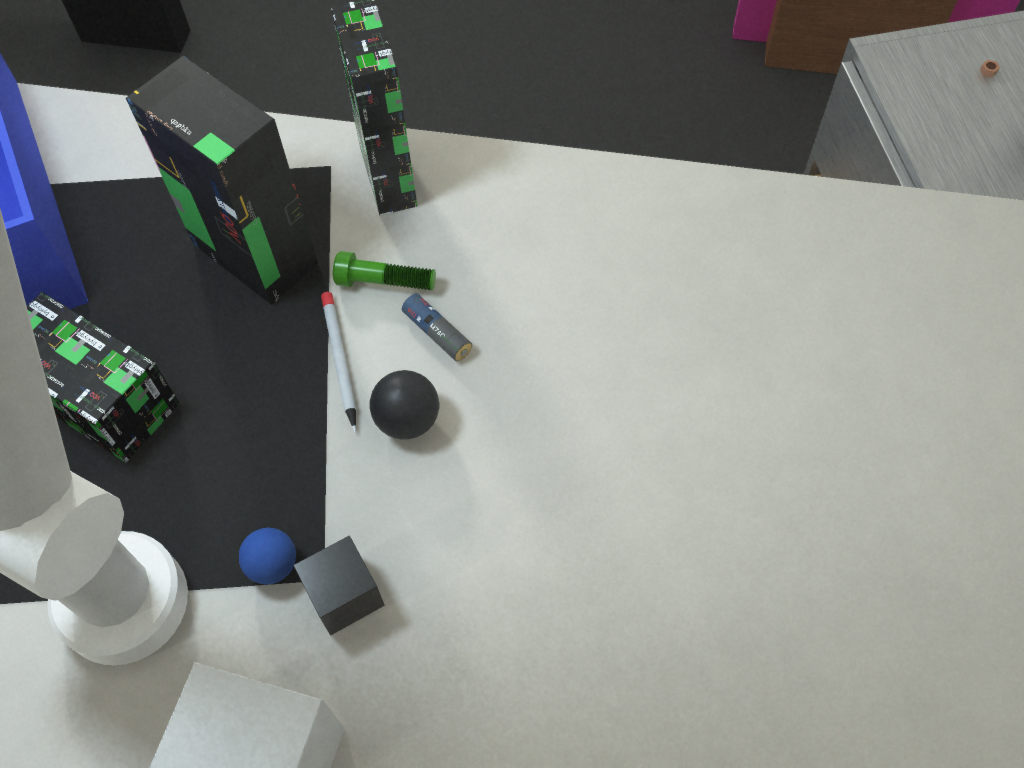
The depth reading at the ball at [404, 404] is 0.838m.
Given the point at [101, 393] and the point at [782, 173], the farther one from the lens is the point at [782, 173].
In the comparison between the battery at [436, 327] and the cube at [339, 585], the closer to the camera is the cube.
